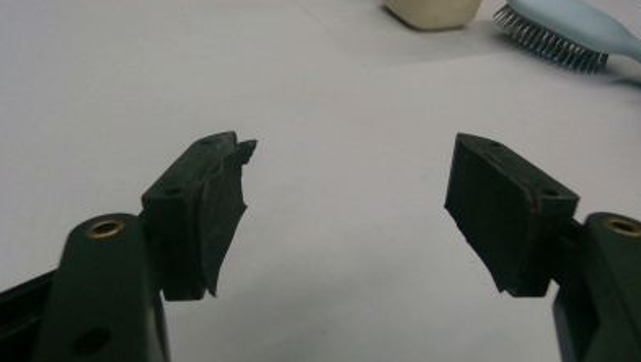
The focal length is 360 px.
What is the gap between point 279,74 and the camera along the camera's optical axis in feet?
0.84

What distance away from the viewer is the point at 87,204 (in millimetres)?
160

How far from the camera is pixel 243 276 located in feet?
0.48

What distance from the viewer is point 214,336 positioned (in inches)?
5.04

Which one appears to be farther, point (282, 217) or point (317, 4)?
point (317, 4)

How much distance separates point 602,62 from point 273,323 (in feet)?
1.25

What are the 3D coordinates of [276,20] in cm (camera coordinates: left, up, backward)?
(4.0, 14.5, -31.8)

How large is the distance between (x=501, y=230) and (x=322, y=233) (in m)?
0.09

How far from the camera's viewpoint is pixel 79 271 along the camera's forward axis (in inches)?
2.44

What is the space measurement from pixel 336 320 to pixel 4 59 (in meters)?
0.26

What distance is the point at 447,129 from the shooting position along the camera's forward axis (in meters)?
0.23

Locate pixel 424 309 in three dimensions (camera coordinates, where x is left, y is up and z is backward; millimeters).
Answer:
(-43, -53, -144)

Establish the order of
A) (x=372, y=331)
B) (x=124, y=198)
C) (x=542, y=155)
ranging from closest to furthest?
(x=372, y=331) → (x=124, y=198) → (x=542, y=155)

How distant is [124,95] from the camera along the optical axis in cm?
21.8

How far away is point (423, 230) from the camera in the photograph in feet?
0.56

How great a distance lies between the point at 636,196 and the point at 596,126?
0.07 m

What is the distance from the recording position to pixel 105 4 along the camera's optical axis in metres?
0.30

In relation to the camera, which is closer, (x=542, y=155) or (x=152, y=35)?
(x=542, y=155)

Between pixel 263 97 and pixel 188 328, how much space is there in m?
0.15

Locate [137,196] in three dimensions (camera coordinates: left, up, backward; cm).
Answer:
(8.5, -0.7, -16.6)

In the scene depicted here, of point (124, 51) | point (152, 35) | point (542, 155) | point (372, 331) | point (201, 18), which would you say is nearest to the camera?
point (372, 331)

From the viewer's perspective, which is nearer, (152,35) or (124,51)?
(124,51)

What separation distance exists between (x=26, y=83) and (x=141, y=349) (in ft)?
0.78
